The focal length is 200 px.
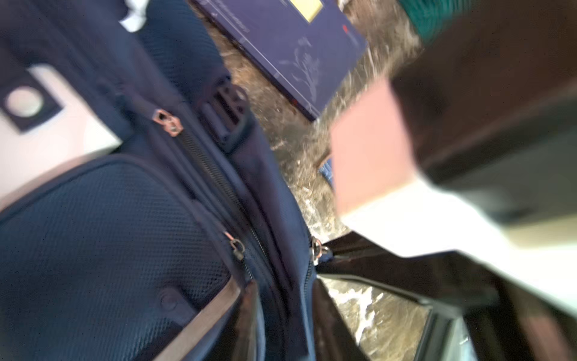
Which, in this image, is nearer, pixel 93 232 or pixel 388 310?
pixel 93 232

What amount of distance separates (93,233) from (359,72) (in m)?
0.344

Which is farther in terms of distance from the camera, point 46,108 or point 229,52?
point 229,52

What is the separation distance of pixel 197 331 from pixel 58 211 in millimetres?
108

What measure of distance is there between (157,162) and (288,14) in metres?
0.218

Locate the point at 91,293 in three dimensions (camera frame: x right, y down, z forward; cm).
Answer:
(-11.9, 6.9, 12.5)

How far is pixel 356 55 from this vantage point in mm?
271

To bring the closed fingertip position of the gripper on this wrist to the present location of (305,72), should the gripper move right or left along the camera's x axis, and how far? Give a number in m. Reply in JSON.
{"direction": "right", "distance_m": 0.026}

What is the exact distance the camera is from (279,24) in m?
0.237

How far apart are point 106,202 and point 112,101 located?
6.1cm

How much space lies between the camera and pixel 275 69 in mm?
234

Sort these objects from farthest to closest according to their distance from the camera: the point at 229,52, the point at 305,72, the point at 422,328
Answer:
1. the point at 422,328
2. the point at 305,72
3. the point at 229,52

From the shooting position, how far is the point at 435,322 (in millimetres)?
299

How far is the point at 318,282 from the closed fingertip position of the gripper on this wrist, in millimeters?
21

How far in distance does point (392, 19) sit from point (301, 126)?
0.284 meters

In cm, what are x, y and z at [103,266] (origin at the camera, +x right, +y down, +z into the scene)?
(-11.4, 5.4, 12.9)

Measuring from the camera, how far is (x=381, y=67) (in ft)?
1.075

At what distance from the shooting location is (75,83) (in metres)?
0.125

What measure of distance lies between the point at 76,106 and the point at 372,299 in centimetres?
33.7

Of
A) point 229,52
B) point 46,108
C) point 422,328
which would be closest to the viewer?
point 46,108

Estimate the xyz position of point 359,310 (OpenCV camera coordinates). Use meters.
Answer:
(0.094, 0.156, 0.250)

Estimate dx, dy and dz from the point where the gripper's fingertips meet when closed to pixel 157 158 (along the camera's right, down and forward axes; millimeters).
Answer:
(-87, -61, 45)

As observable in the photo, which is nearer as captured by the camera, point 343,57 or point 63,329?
point 63,329

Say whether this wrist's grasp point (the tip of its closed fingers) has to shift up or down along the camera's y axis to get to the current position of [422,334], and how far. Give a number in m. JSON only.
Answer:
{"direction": "down", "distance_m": 0.162}

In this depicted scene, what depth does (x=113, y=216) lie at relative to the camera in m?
0.130

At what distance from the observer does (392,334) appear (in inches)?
10.49

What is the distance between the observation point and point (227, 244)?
0.470 feet
